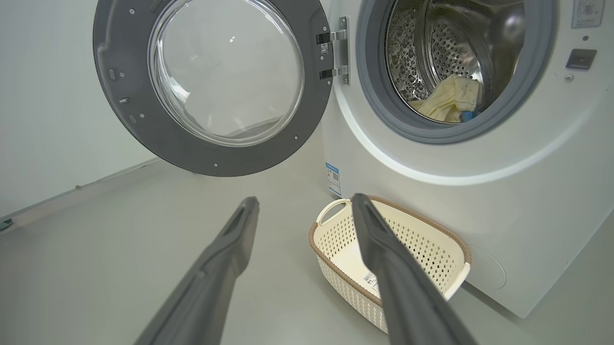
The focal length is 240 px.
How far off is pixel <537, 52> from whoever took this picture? 26.2 centimetres
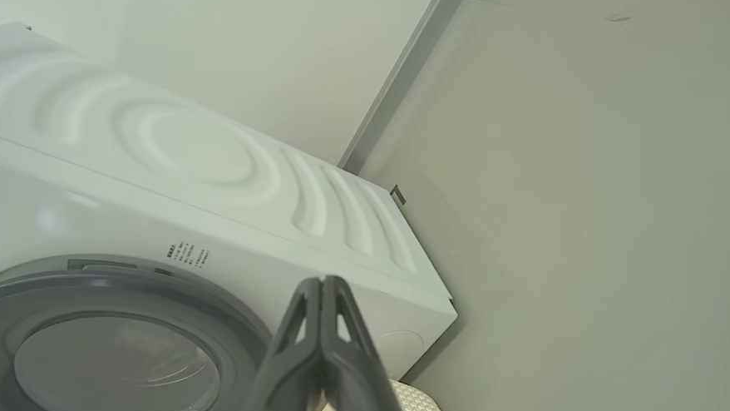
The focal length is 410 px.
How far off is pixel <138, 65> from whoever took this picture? 92.1 centimetres
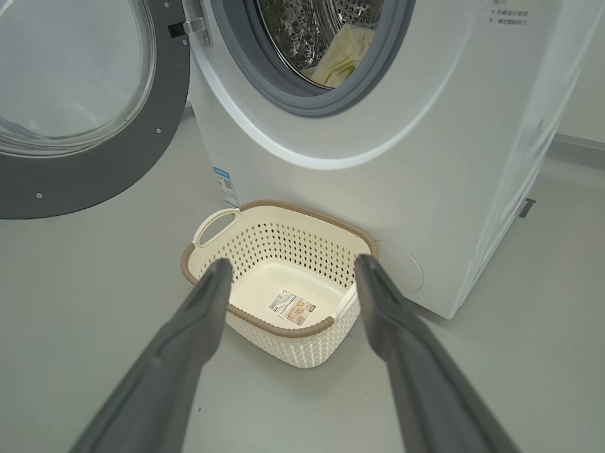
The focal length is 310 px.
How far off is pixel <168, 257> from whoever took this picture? 68.0 centimetres
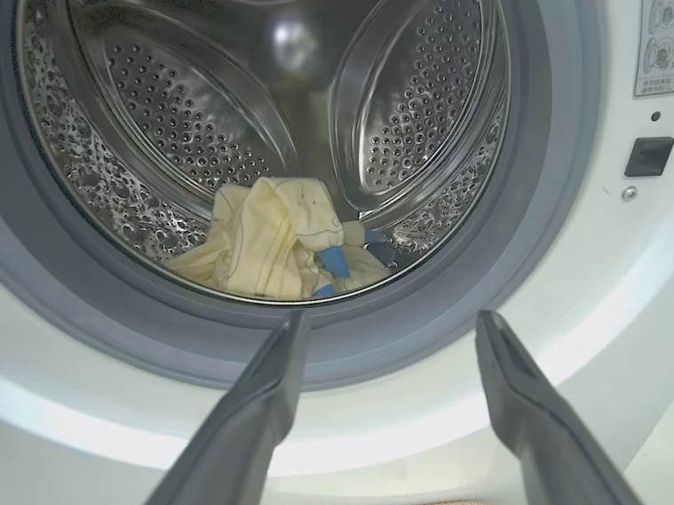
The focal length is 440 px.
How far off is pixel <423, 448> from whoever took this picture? 31.9 centimetres
